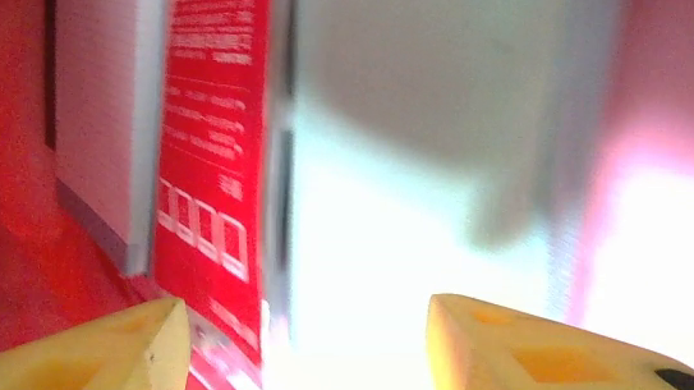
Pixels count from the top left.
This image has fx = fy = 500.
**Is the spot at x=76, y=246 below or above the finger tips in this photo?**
above

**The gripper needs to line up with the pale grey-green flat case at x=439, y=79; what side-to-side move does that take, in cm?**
2.9 cm right

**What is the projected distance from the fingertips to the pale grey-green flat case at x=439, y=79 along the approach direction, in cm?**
3.5 cm

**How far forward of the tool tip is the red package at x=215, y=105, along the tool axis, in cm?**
8.1 cm

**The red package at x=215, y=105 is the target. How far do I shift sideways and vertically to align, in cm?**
2.9 cm left, then 1.0 cm up

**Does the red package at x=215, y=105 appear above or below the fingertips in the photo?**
above

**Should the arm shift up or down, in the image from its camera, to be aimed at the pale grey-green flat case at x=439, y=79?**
up

